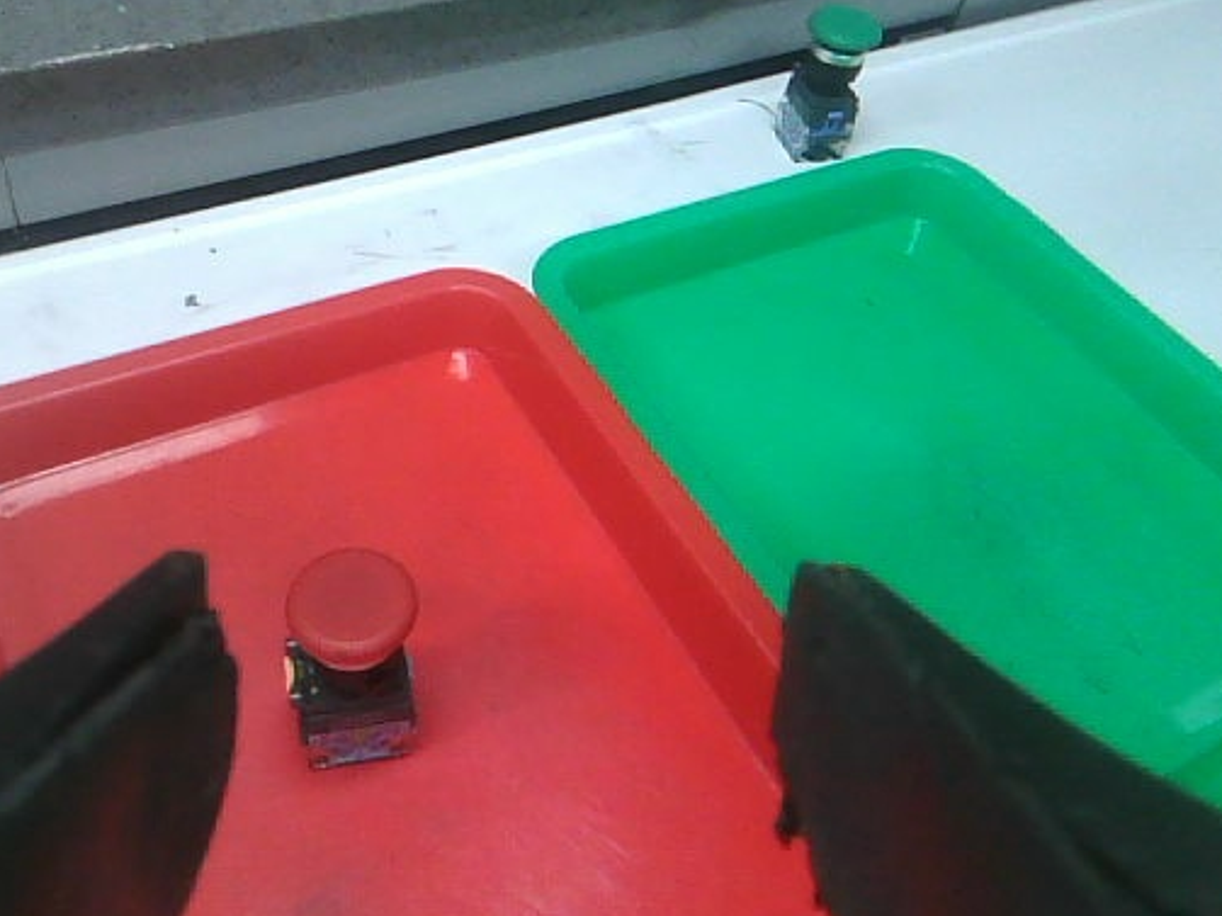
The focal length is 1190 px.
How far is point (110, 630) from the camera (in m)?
0.091
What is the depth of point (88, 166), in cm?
54.6
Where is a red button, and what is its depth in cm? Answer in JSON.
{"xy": [355, 594], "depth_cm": 34.7}
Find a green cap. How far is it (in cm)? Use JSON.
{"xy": [841, 27], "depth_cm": 62.1}
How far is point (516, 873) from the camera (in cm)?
37.1
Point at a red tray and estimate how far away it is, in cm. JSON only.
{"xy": [572, 846], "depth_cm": 37.8}
